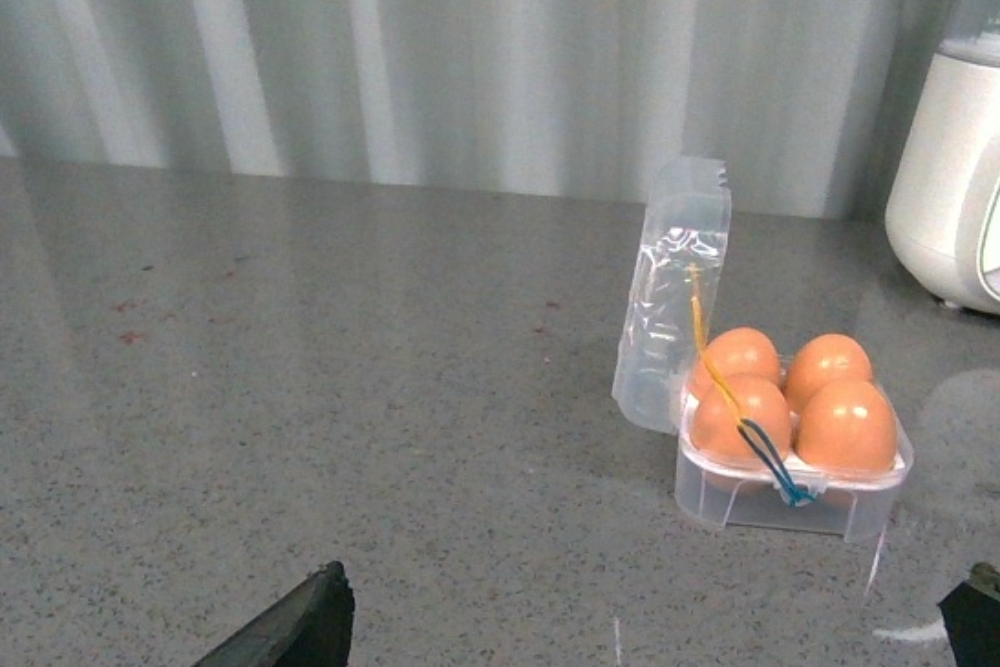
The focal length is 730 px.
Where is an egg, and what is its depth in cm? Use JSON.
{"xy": [847, 434], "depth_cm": 29.6}
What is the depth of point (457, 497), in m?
0.327
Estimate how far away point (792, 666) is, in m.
0.256
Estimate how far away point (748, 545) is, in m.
0.308
